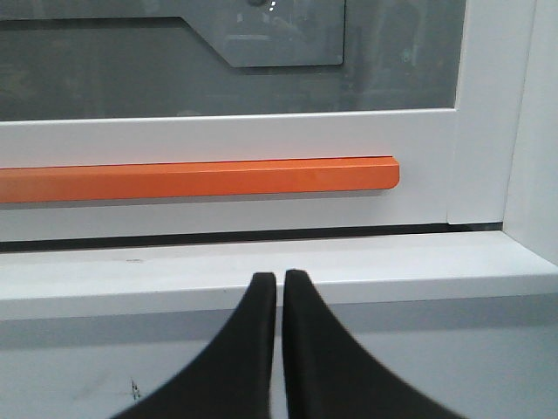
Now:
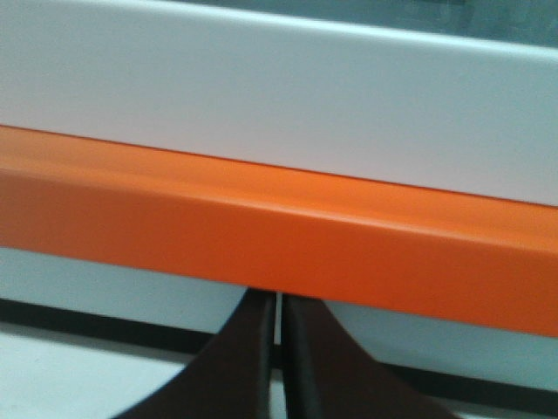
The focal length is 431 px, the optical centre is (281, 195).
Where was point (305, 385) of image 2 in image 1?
on the gripper
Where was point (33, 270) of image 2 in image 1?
[115, 211]
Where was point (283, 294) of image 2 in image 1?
on the gripper
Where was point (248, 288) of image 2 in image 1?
on the gripper
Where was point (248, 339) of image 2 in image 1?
on the gripper
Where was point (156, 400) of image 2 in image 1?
on the gripper
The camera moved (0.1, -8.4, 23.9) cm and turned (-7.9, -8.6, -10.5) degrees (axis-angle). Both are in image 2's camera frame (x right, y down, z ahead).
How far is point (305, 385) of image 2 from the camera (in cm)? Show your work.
Match in image 1: it moves with the camera, so can't triangulate
Estimated depth ≈ 6.9 cm
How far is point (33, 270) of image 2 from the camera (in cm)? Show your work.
Match in image 1: (115, 211)
Lens distortion: small
With the camera's turn undone = (115, 211) rotated by (7.9, 8.6, 10.5) degrees = (190, 129)
Disparity in x = 190 - 33 = 157 px
Pixels from centre = 190 - 281 = -91 px
Depth = (focal length · move right - pixels from centre · move ahead) / disparity = (431 · 0.1 - (-91) · 23.9) / 157 = (43.1 - (-2174.9)) / 157 = 2218 / 157 = 14.1 cm
